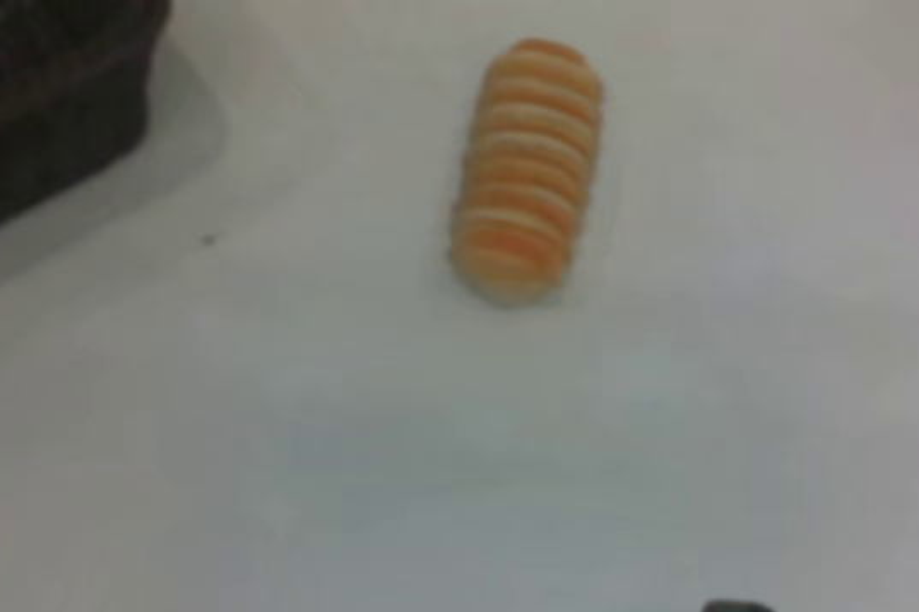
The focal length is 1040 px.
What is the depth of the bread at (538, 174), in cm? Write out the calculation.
Actual span ~ 6.4 cm
Opposite edges: (462, 158), (591, 186)
Span in pixels = sqrt((591 - 462)**2 + (186 - 158)**2) = 132 px
Depth = focal length * actual span / span in pixels = 1040 * 6.4 / 132 = 50.4 cm
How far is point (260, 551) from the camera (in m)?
0.456
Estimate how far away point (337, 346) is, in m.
0.500
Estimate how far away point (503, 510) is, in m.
0.456
